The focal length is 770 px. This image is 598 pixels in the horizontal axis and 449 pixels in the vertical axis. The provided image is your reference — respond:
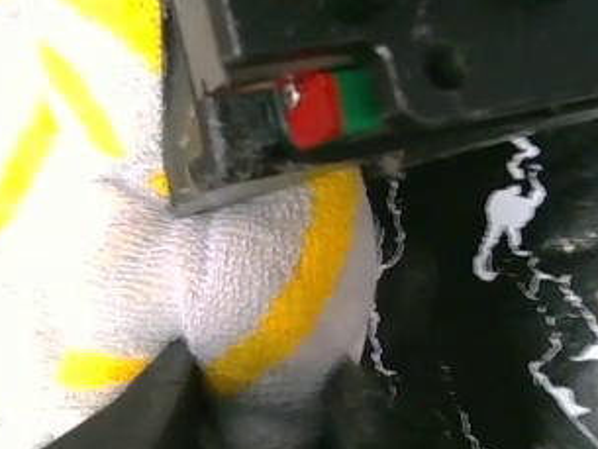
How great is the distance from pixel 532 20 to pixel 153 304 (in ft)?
0.30

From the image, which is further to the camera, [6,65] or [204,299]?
[6,65]

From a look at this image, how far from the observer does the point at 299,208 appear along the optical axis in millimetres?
120

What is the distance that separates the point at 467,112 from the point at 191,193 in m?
0.07

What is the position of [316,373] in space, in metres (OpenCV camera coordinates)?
(0.003, 0.025, 0.126)

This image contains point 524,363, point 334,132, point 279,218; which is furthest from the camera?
point 524,363

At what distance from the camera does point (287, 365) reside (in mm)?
124

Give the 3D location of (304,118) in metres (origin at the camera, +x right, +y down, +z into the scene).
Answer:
(0.000, -0.009, 0.065)

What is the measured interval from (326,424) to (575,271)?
0.219ft

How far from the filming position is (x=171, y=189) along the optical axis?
0.13m

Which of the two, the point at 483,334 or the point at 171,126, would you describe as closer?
the point at 171,126

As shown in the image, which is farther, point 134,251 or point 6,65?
point 6,65

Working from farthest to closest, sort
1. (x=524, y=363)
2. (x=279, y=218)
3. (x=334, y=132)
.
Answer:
(x=524, y=363), (x=279, y=218), (x=334, y=132)

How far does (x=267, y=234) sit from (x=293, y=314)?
13mm

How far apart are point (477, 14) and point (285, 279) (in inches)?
2.64

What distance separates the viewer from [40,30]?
0.14 metres

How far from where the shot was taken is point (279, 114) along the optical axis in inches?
2.75

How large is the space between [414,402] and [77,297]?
76 mm

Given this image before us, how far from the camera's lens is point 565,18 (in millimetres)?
65

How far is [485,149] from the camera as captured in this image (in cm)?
16.8

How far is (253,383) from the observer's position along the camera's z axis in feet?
0.41

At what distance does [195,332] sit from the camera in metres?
0.13

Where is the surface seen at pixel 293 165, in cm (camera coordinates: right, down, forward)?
(-0.1, -0.5, 7.2)
